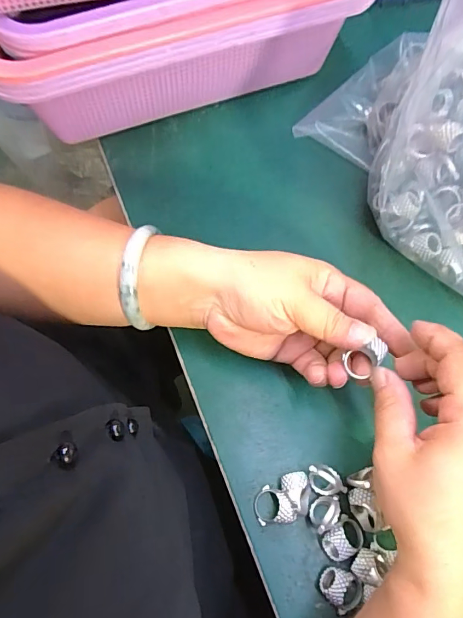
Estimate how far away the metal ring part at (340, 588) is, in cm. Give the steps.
Edges: (324, 569), (357, 608)
Physical span ≈ 3.2 cm
Span in pixels = √((357 - 324)² + (608 - 569)²) = 51 px
Focal length ≈ 430 px
Depth = focal length × physical span / span in pixels = 430 × 3.2 / 51 = 27.0 cm
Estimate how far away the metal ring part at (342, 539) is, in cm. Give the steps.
Edges: (326, 556), (359, 524)
Physical span ≈ 3.0 cm
Span in pixels = √((359 - 326)² + (556 - 524)²) = 46 px
Depth = focal length × physical span / span in pixels = 430 × 3.0 / 46 = 28.0 cm
